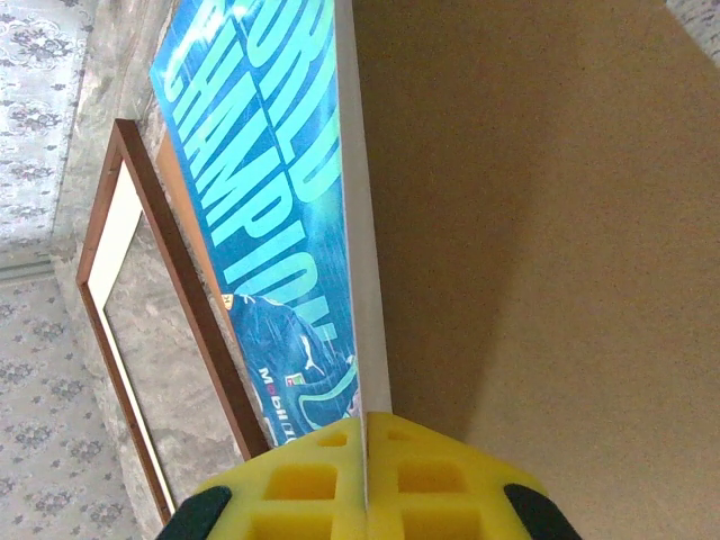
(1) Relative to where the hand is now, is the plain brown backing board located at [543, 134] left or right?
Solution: To center on the plain brown backing board located at [543, 134], the arm must translate right.
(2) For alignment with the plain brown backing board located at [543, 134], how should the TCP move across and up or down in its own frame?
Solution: In the gripper frame, pointing the fingers straight at the plain brown backing board located at [543, 134] calls for a shift of 5.9 centimetres right and 5.1 centimetres up.
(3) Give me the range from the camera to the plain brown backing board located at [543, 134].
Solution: The camera sees the plain brown backing board located at [543, 134] at a depth of 14.3 centimetres.
